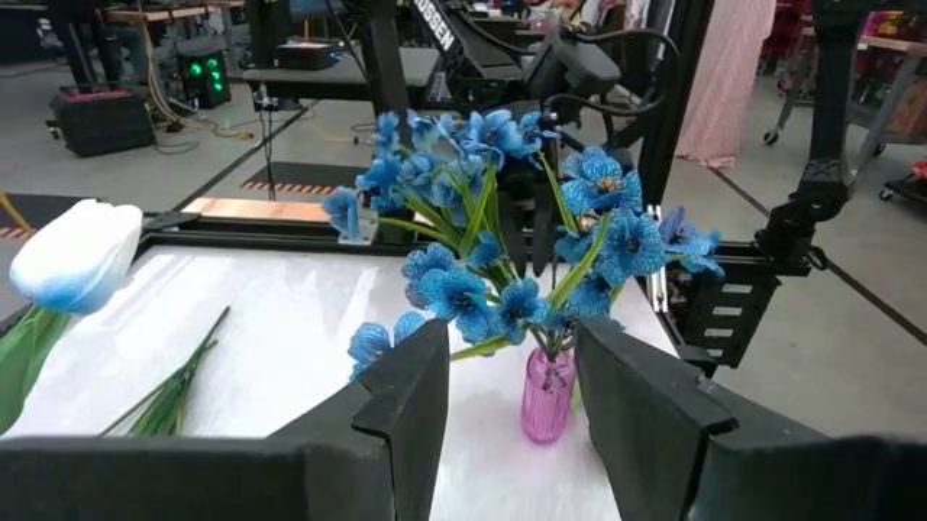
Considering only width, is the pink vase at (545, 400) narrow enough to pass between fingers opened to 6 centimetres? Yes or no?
Yes.

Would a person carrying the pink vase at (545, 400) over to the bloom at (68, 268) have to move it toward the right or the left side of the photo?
Left.

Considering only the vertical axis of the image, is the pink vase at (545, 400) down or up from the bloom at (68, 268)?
Down.

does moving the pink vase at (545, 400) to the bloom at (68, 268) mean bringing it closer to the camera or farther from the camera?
Closer.

